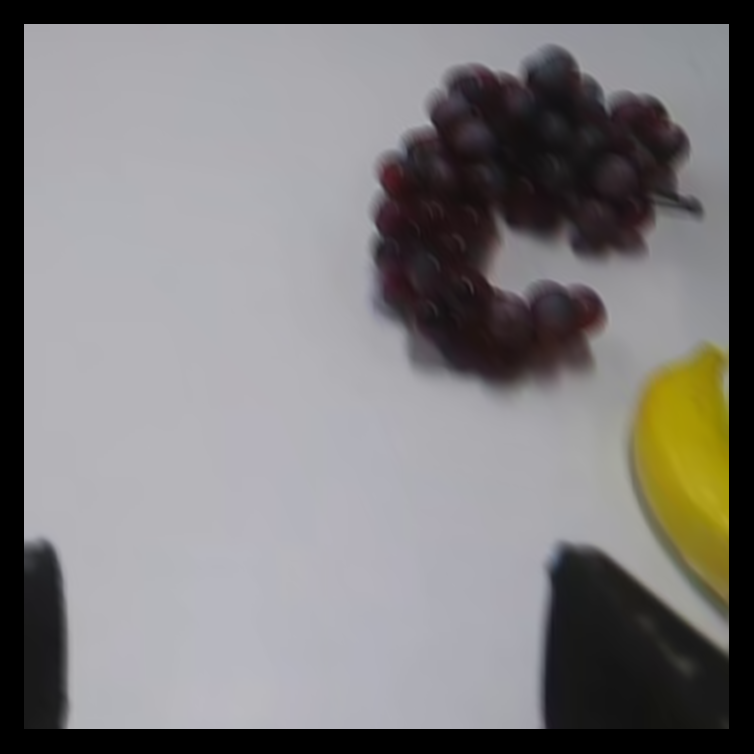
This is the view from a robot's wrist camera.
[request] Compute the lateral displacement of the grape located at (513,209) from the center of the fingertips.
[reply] 4.2 inches right
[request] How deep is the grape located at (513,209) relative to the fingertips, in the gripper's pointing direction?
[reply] 15.9 inches
